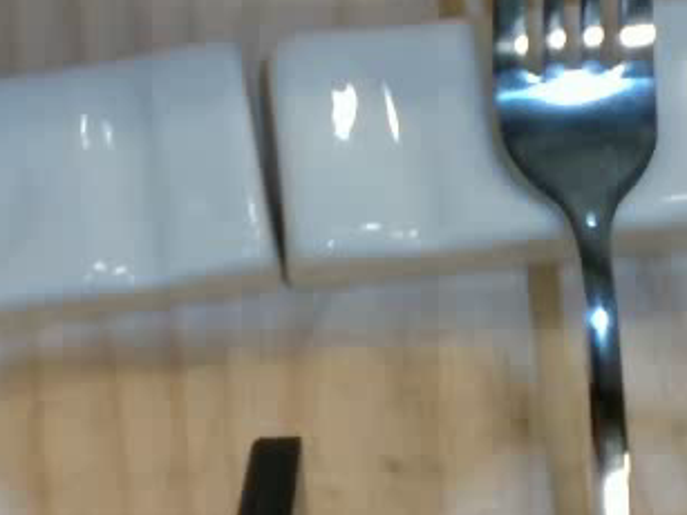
distance the surface at [578, 495] and the surface at [683, 269] -> 0.045 m
Distance of the surface at [683, 269] from the lens? -> 0.245 m
Using depth, how far is the surface at [184, 316] from the surface at [571, 292]? -> 0.070 m
